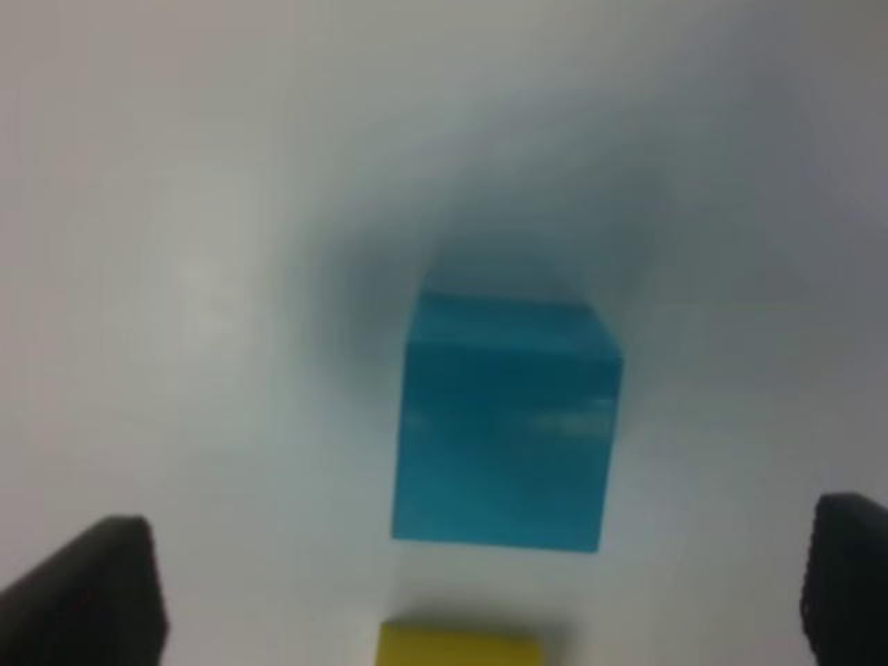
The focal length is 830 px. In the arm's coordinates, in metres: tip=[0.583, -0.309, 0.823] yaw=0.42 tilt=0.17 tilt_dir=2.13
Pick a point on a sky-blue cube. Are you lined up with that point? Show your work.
Sky-blue cube: at (508, 422)
Where the gripper would land: (470, 460)
Offset right in the image ≈ 0.006 m
Offset up in the image ≈ 0.007 m
Image right, in the arm's axes = (cos(yaw), sin(yaw)) = (cos(0.42), sin(0.42)) = (0.913, 0.408)
Image up, in the arm's axes = (-sin(yaw), cos(yaw)) = (-0.408, 0.913)
Move = offset right · image right + offset up · image up = 0.006 · (0.913, 0.408) + 0.007 · (-0.408, 0.913) = (0.003, 0.009) m
New position = tip + move = (0.583, -0.309) + (0.003, 0.009) = (0.586, -0.300) m
Length of the move = √(0.003² + 0.009²) = 0.009 m
Lined up (within 0.02 m)? 0.009 < 0.02, so yes
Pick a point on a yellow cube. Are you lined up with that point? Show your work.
Yellow cube: at (461, 647)
Where the gripper would land: (470, 460)
Offset right in the image ≈ -0.002 m
Offset up in the image ≈ -0.063 m
Image right, in the arm's axes = (cos(yaw), sin(yaw)) = (cos(0.42), sin(0.42)) = (0.913, 0.408)
Image up, in the arm's axes = (-sin(yaw), cos(yaw)) = (-0.408, 0.913)
Move = offset right · image right + offset up · image up = -0.002 · (0.913, 0.408) + (-0.063) · (-0.408, 0.913) = (0.024, -0.058) m
New position = tip + move = (0.583, -0.309) + (0.024, -0.058) = (0.607, -0.367) m
Length of the move = √(0.024² + (-0.058)²) = 0.063 m
Lined up (within 0.02 m)? 0.063 ≥ 0.02, so no
